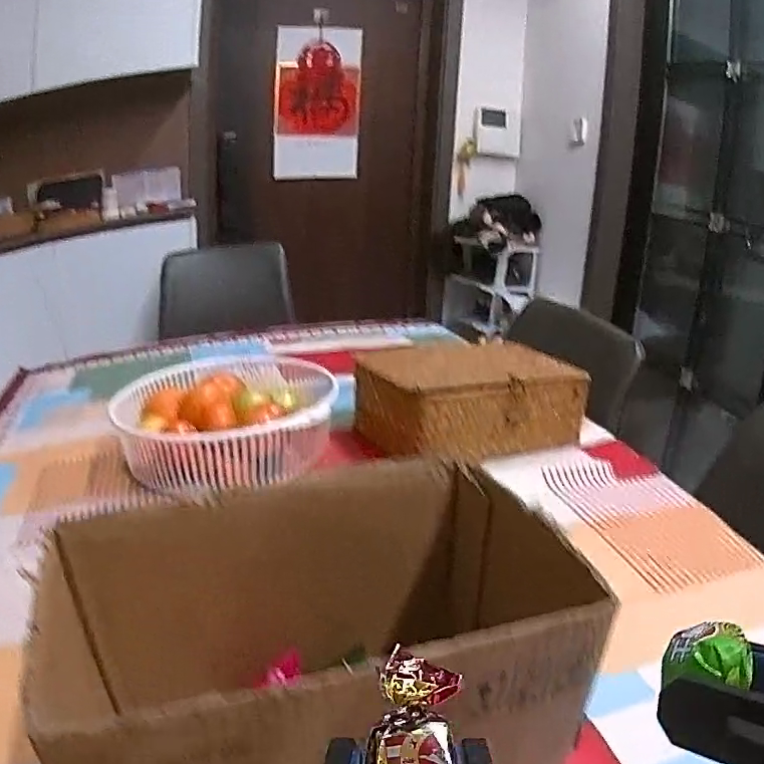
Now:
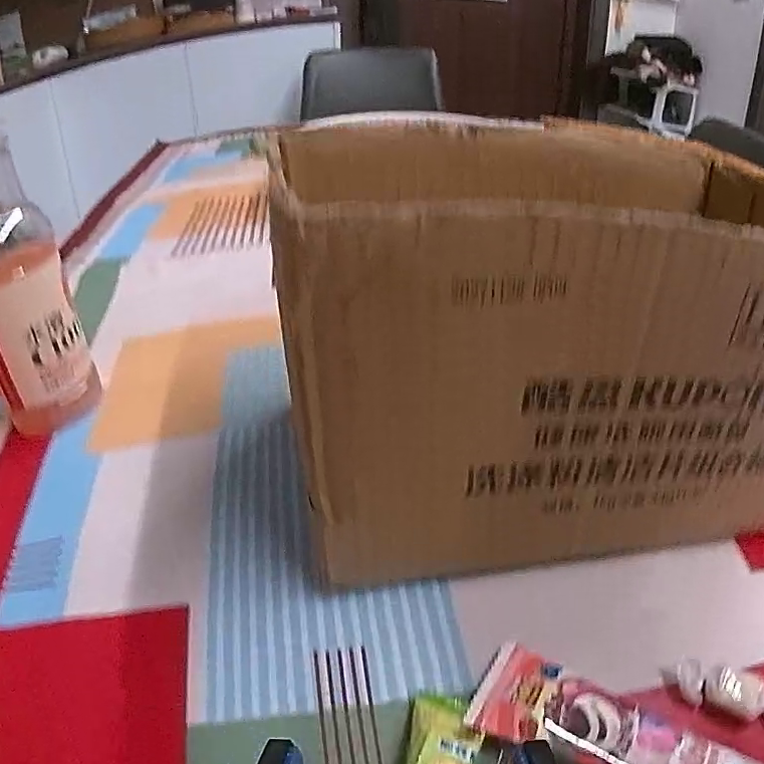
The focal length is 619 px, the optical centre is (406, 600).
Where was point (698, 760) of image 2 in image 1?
out of view
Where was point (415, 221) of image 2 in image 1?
[112, 734]
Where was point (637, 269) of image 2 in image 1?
[300, 720]
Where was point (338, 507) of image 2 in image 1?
out of view
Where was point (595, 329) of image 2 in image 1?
[281, 762]
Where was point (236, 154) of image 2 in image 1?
[86, 391]
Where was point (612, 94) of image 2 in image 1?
[457, 263]
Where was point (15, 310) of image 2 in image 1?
out of view
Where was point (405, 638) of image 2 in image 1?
out of view
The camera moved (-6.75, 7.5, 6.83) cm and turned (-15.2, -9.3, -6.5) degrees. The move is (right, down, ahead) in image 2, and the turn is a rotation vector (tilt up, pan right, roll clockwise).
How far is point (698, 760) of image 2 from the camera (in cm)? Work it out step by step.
Same point in image 1: out of view, so can't triangulate
Depth by eye: about 19.7 cm
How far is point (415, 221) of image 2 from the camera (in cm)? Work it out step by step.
Same point in image 1: (112, 734)
Lens distortion: too large to triangulate
Depth by eye: about 12.9 cm
